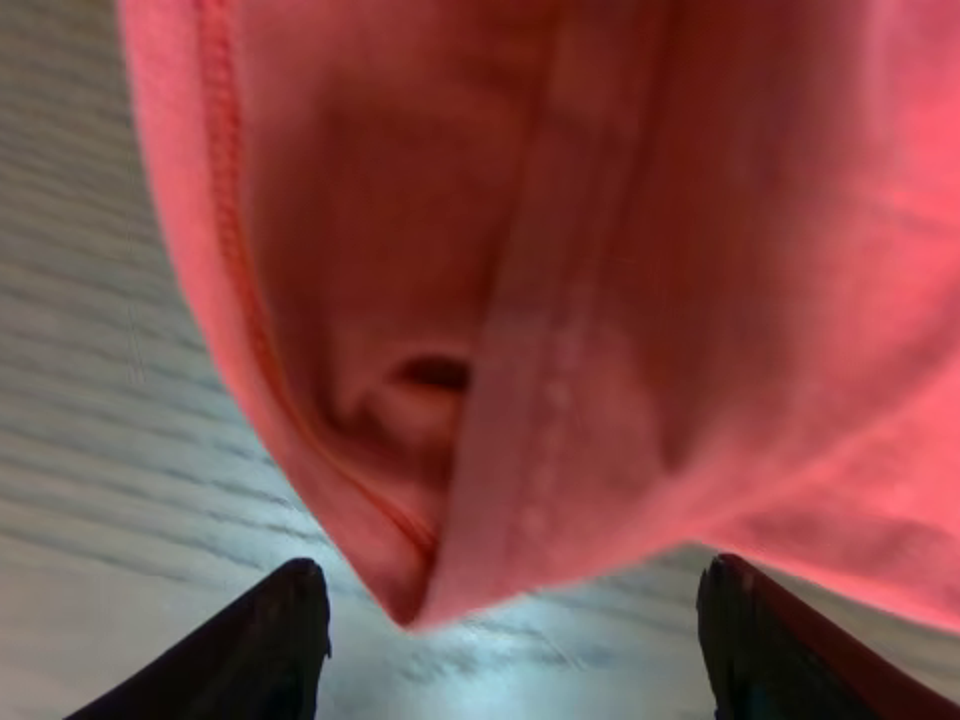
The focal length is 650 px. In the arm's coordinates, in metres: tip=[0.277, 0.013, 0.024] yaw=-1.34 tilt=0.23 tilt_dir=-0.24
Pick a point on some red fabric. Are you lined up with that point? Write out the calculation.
Red fabric: pixel (747, 227)
Spot straight below the gripper: (492, 494)
Offset right in the picture ≈ 0.047 m
Offset up in the picture ≈ 0.051 m
Picture right, in the arm's axes = (cos(yaw), sin(yaw)) = (cos(-1.34), sin(-1.34)) = (0.229, -0.973)
Picture up, in the arm's axes = (-sin(yaw), cos(yaw)) = (0.973, 0.229)
Move = offset right × picture right + offset up × picture up = 0.047 × (0.229, -0.973) + 0.051 × (0.973, 0.229) = (0.060, -0.034) m
Target = tip + move = (0.277, 0.013) + (0.060, -0.034) = (0.337, -0.021) m
Distance to move = √(0.060² + (-0.034)²) = 0.069 m
Lined up (within 0.02 m)? 0.069 ≥ 0.02, so no
